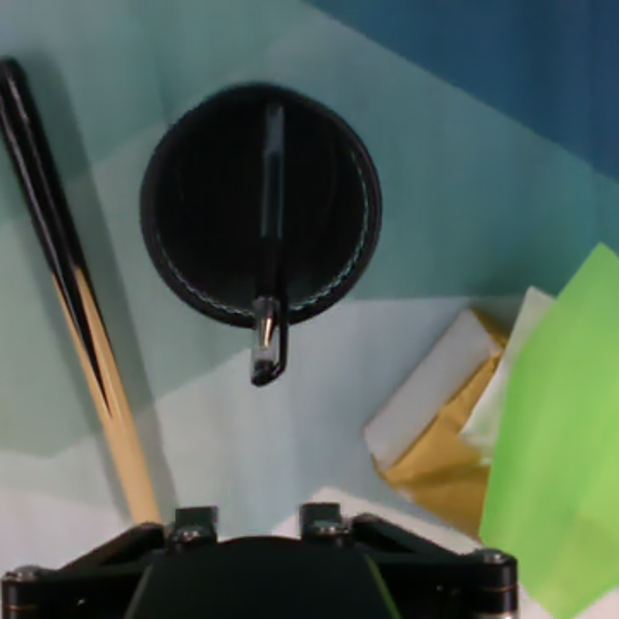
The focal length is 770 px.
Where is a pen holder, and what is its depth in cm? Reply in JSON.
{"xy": [210, 186], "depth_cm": 37.3}
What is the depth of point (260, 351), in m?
0.285
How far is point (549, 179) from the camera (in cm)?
38.2
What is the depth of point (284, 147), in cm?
36.9
